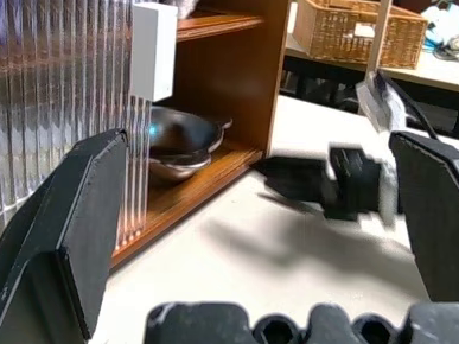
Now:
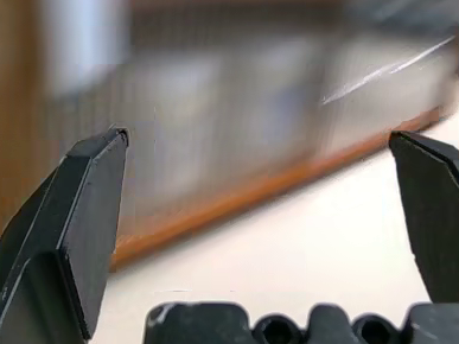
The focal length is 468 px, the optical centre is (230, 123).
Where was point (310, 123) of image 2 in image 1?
hidden
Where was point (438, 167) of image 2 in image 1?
on the gripper
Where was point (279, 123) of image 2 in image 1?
hidden
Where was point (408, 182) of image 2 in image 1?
on the gripper
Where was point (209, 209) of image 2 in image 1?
out of view
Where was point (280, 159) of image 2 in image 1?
hidden
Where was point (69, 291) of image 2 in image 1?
on the gripper
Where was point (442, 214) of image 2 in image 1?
on the gripper
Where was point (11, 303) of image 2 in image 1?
on the gripper
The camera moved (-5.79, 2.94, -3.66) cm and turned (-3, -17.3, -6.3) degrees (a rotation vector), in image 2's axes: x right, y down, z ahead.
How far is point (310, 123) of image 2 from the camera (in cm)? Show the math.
In image 1: hidden, so can't triangulate
Estimated depth ≈ 32.8 cm
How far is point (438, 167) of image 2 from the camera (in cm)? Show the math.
In image 1: it moves with the camera, so can't triangulate
Estimated depth ≈ 9.0 cm
